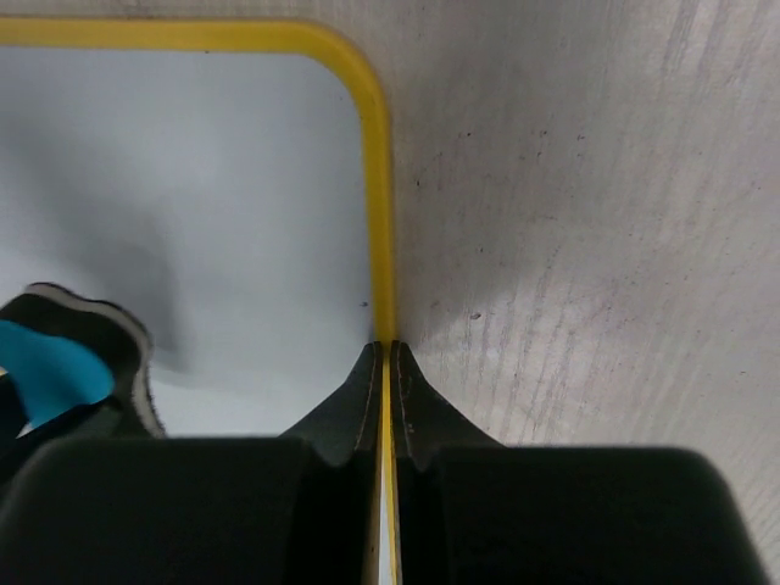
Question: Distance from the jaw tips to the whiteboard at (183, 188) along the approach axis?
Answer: 3.0 cm

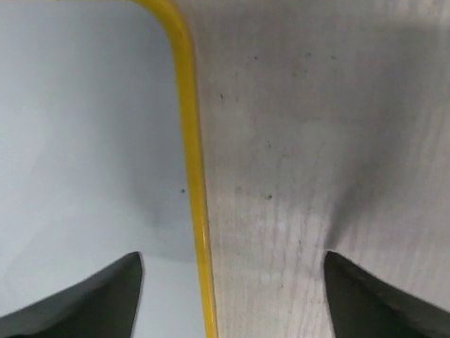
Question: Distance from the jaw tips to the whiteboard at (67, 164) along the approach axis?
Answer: 3.6 cm

